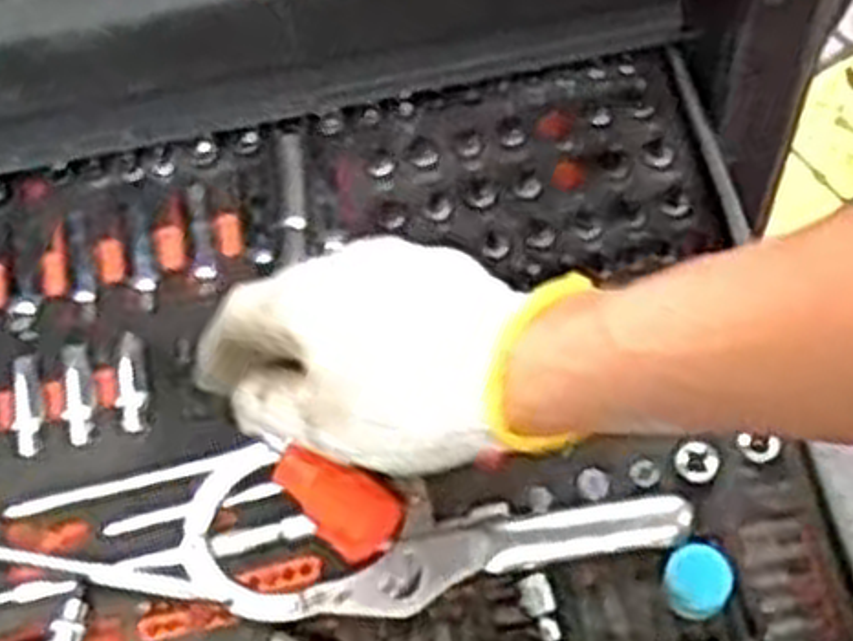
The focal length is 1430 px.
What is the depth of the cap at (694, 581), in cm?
62.5
